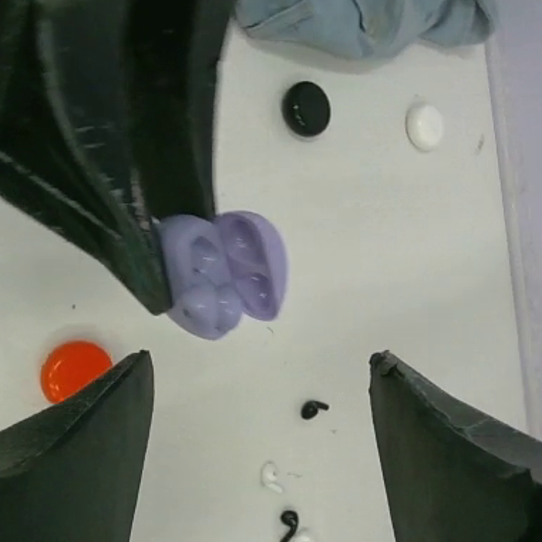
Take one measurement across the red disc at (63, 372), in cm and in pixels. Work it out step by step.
Physical size ≈ 4.6 cm
Edges: (41, 388), (99, 347)
Size in the image = √((99 - 41)² + (388 - 347)²) = 71 px
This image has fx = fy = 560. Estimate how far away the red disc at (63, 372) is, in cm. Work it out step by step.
Distance = focal length × physical size / size in the image = 560 × 4.6 / 71 = 36.3 cm
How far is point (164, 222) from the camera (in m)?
0.192
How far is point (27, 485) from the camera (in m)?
0.071
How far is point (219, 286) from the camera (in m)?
0.201
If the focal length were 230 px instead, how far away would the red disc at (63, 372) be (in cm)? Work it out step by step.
Distance = focal length × physical size / size in the image = 230 × 4.6 / 71 = 14.9 cm
